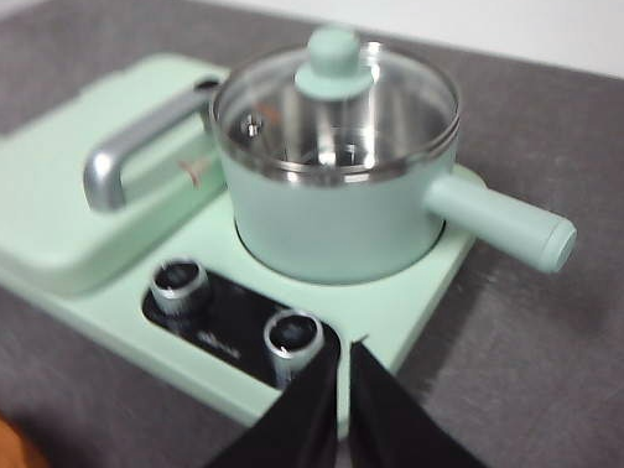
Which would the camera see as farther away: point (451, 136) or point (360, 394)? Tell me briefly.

Of point (451, 136) and point (360, 394), the one sitting further away is point (451, 136).

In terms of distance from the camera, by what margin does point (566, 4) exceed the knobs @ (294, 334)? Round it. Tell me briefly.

Relative to the camera, point (566, 4) is deeper than the knobs @ (294, 334) by 13 inches.

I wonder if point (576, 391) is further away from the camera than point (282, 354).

yes

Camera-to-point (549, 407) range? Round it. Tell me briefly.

In this image, the depth of point (549, 407) is roughly 13 inches.

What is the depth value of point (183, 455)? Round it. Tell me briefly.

Relative to the camera, point (183, 455) sits at a depth of 13 inches.

